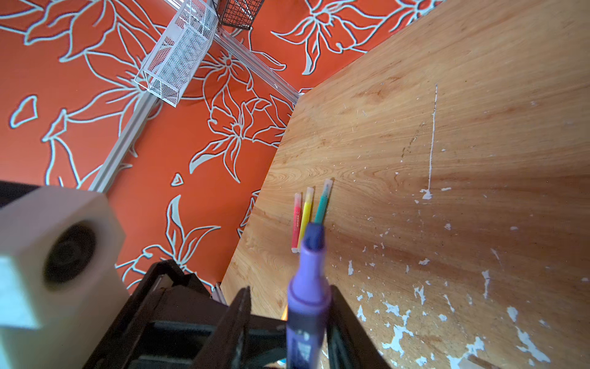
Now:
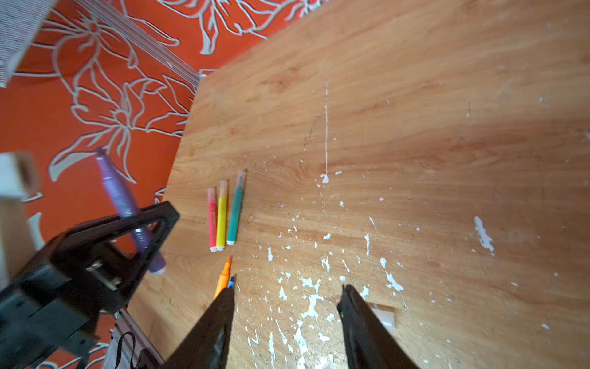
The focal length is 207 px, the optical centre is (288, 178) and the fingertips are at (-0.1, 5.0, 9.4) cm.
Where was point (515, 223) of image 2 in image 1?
out of view
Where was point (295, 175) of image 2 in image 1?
[387, 188]
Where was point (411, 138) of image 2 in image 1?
[576, 149]
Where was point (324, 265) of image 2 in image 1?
[416, 295]
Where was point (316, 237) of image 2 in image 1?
[408, 259]
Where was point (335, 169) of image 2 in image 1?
[441, 185]
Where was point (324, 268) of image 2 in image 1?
[416, 299]
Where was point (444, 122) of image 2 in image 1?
out of view
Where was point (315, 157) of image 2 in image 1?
[415, 170]
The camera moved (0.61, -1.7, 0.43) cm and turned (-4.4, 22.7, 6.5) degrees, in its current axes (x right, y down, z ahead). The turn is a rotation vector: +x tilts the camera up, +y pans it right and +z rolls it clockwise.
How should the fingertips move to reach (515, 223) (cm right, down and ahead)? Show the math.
In image 1: out of view, so can't triangulate
Estimated depth ≈ 17.6 cm
Right of the camera ≈ 19.4 cm
Down from the camera ≈ 3.6 cm
Offset = (right, down, depth) − fingertips = (19.4, 3.6, 17.6) − (-0.1, 5.0, 9.4) = (19.5, -1.4, 8.2) cm
Would the fingertips close on that exact spot? no
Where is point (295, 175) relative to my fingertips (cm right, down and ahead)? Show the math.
In image 1: (387, 188)
Lens distortion: small
Corrected for the turn = (387, 188) rotated by (4.4, -22.7, -6.5) degrees = (298, 166)
Disparity in y = 166 − 175 = -9 px, too small to triangulate
Estimated depth ≈ 34.2 cm
Right of the camera = (x − centre x) × depth / focal length = (295 − 288) × 34.2 / 207 = 1.2 cm
Down from the camera = (y − centre y) × depth / focal length = (175 − 178) × 34.2 / 207 = -0.5 cm
Offset = (right, down, depth) − fingertips = (1.2, -0.5, 34.2) − (-0.1, 5.0, 9.4) = (1.3, -5.5, 24.8) cm
Would the fingertips close on that exact spot? no
